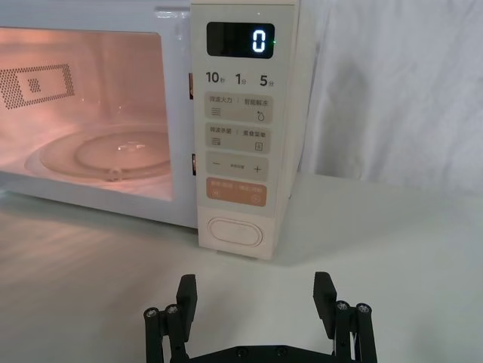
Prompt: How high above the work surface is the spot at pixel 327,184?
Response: ~0 mm.

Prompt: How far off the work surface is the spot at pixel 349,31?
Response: ~232 mm.

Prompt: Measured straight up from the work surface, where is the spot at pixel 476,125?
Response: ~97 mm.

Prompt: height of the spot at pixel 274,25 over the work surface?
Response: ~230 mm.

